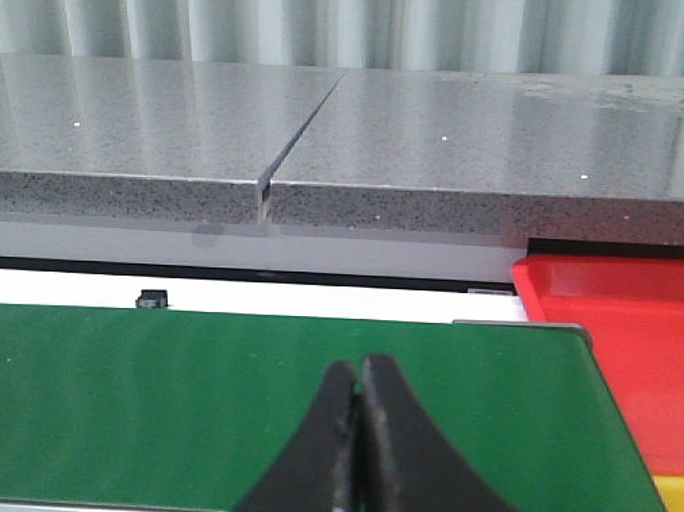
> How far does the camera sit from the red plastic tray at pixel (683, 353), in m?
It's about 0.485 m away.
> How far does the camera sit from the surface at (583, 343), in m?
It's about 0.368 m away.
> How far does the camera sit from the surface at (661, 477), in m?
It's about 0.330 m away.
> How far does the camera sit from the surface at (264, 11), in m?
It's about 1.084 m away.
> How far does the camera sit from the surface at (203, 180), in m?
It's about 0.539 m away.
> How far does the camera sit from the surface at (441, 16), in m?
It's about 1.064 m away.
